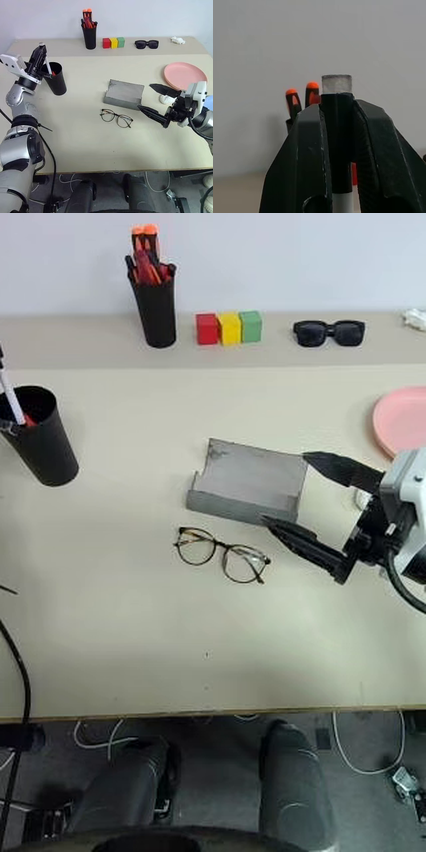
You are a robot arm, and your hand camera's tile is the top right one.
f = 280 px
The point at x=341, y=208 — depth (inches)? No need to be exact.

4 in

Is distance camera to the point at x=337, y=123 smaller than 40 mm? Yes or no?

no

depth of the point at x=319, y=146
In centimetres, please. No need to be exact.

7 cm

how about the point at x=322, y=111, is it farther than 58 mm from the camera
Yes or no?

yes

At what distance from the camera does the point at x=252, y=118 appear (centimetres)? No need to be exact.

50 cm

